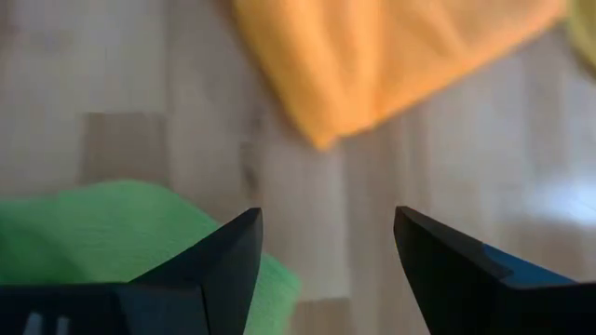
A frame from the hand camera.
1. What's the lateral misalignment of the green cloth seen at (102, 236) relative to the jaws? Answer in cm. Roughly is fine. Don't use digits.
Left: nine centimetres.
2. Teleop question: on the wrist feed, do I drive up or down to aim at the green cloth seen at (102, 236)?
Down.
3. What depth would a depth sensor at the camera report for the green cloth seen at (102, 236)? Answer in cm. Roughly is fine. Don't use digits.
Twelve centimetres.
